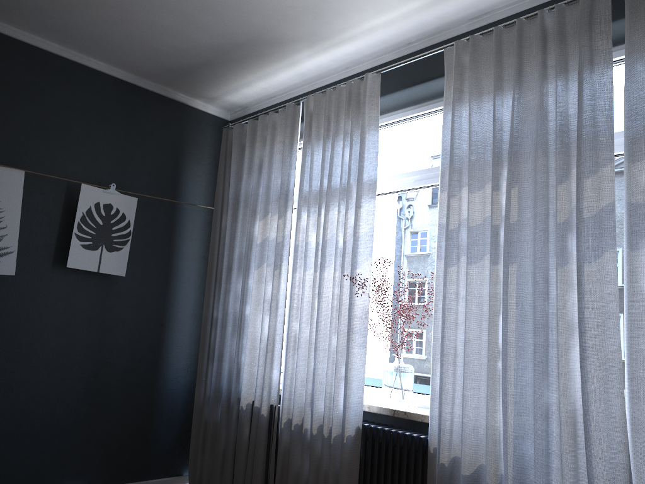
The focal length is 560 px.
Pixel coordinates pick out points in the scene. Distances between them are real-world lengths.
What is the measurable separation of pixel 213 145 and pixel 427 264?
221 centimetres

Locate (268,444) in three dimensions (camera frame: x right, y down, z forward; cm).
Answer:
(-35, 123, 355)

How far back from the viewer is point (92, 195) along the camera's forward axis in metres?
3.77

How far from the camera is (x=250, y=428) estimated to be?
12.1ft

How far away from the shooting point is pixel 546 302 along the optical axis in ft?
7.72

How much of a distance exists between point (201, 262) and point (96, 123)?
129cm

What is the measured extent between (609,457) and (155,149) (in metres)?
3.53

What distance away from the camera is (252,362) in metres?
3.78

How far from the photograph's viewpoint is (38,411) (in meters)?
3.56

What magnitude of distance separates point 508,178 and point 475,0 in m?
1.05

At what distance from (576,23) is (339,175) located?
1.50 meters

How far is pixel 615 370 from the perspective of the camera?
2.16 m

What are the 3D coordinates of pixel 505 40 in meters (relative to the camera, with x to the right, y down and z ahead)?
(0.90, -1.04, 2.75)

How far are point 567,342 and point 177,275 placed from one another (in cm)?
296

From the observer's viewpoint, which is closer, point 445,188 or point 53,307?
point 445,188

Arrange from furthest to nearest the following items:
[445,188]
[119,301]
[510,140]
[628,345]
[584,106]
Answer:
[119,301] > [445,188] > [510,140] > [584,106] > [628,345]

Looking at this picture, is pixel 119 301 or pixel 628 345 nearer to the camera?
pixel 628 345

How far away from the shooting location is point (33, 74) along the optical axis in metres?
3.65

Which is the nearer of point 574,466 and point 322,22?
point 574,466

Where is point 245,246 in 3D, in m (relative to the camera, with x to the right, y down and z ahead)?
(-0.56, -0.03, 4.06)

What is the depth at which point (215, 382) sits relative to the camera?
158 inches

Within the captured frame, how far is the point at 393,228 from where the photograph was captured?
3572mm

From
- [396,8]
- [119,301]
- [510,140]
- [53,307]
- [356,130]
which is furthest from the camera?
[119,301]
